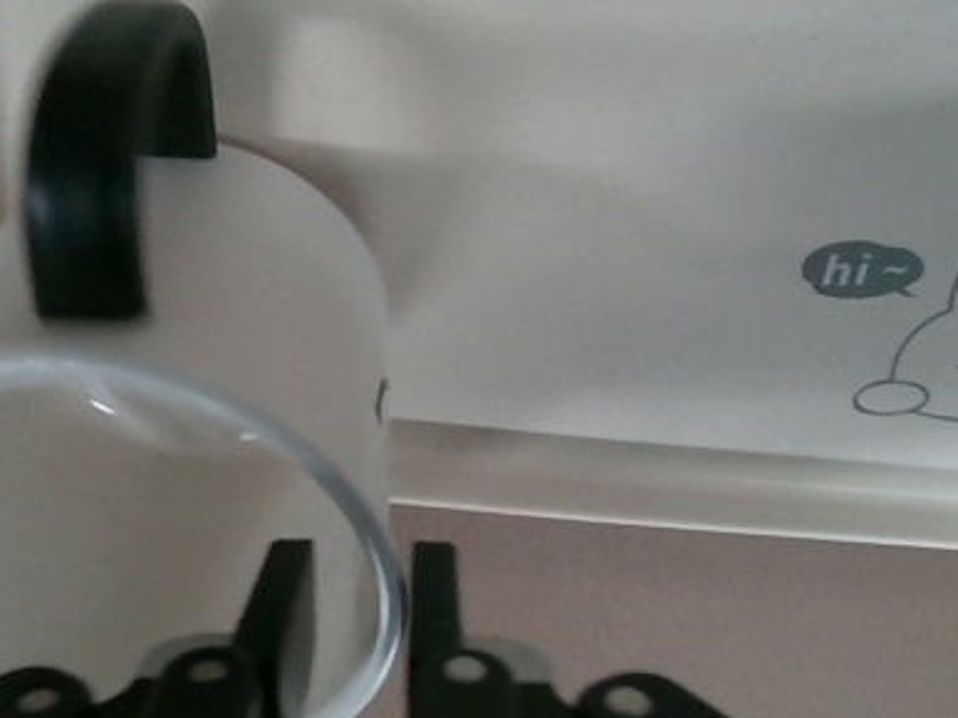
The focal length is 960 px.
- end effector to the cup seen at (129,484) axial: 4.3 centimetres
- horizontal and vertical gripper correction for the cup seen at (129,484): left: 5.2 centimetres / up: 1.2 centimetres
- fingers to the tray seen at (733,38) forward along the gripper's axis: 2.8 centimetres
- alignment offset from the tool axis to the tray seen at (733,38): right: 7.0 centimetres / up: 10.4 centimetres
